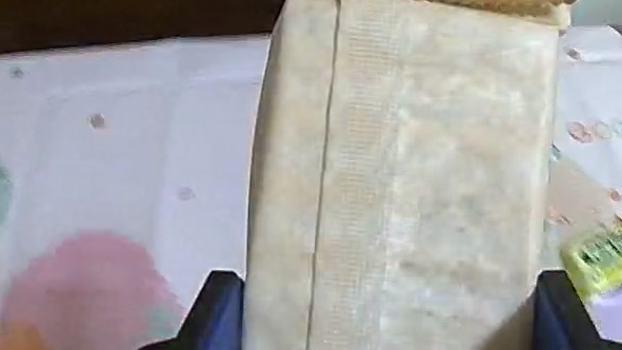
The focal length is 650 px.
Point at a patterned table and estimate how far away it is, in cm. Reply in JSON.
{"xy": [45, 149], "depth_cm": 48.2}
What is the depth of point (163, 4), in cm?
165.5
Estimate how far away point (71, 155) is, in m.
0.479
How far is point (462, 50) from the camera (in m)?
0.119
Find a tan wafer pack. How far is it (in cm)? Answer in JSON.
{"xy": [397, 254], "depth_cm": 11.2}
